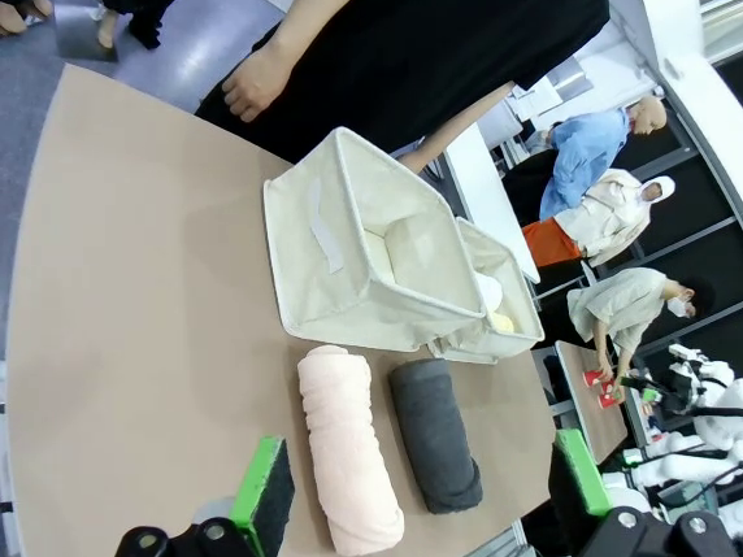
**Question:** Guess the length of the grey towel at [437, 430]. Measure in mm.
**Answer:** 201 mm

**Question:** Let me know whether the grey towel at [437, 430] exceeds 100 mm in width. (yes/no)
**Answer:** no

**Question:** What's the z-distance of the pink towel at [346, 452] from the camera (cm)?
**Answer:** 43.5 cm

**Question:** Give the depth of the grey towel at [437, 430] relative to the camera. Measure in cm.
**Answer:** 58.4 cm

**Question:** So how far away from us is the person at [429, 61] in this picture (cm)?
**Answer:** 62.4 cm

